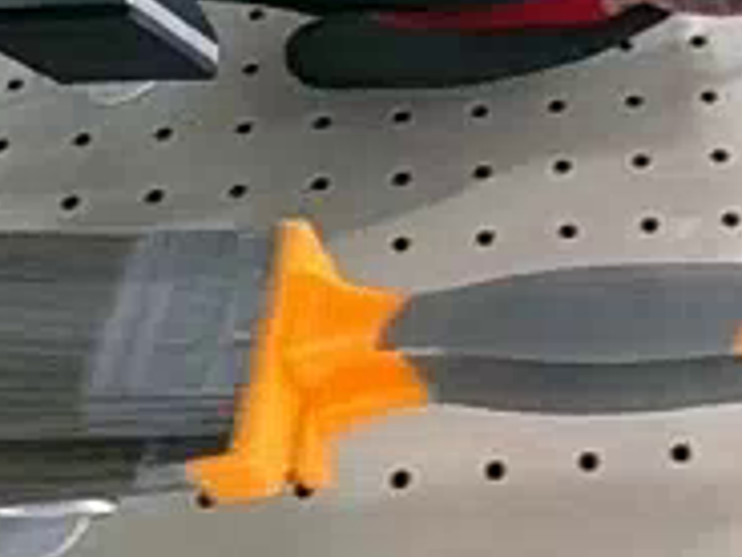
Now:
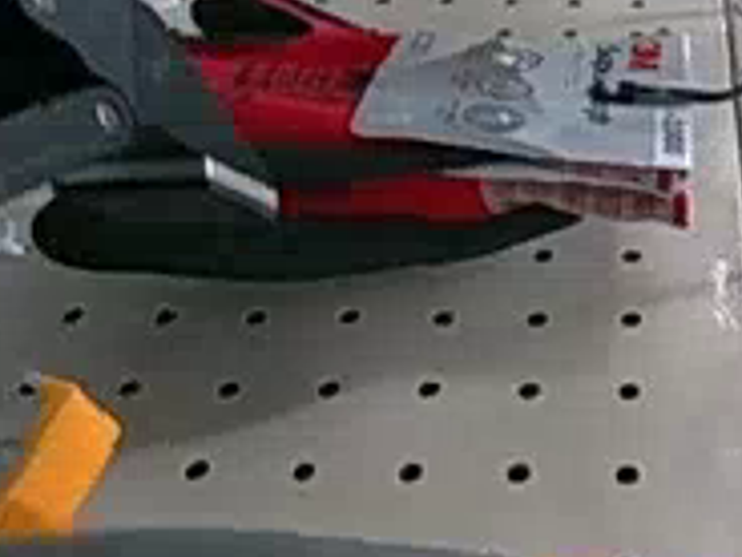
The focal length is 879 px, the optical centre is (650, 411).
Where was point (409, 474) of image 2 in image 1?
[567, 233]
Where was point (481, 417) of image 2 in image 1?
[610, 185]
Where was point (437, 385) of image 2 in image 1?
[568, 162]
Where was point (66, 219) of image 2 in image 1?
[312, 44]
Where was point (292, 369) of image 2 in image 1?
[445, 158]
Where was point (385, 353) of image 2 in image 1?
[517, 139]
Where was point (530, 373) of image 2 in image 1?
[637, 147]
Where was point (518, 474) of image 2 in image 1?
[649, 226]
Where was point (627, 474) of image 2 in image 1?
[729, 219]
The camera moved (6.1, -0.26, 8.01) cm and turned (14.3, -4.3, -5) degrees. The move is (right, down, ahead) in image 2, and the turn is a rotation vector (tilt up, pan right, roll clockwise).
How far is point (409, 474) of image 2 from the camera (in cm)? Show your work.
In image 1: (567, 233)
Lens distortion: small
Corrected for the turn = (567, 233) rotated by (-14.3, 4.3, 5) degrees = (640, 451)
Parallax in x = 640 - 409 = 231 px
Pixels from centre = 640 - 650 = -10 px
Depth = (focal length · move right - pixels from centre · move ahead) / parallax = (879 · 6.1 - (-10) · 8.01) / 231 = (5361.9 - (-80.1)) / 231 = 5442 / 231 = 23.6 cm
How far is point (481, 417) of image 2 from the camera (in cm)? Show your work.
In image 1: (610, 185)
Lens distortion: small
Corrected for the turn = (610, 185) rotated by (-14.3, 4.3, 5) degrees = (686, 409)
Parallax in x = 686 - 481 = 205 px
Pixels from centre = 686 - 650 = 36 px
Depth = (focal length · move right - pixels from centre · move ahead) / parallax = (879 · 6.1 - 36 · 8.01) / 205 = (5361.9 - 288.36) / 205 = 5073.54 / 205 = 24.7 cm
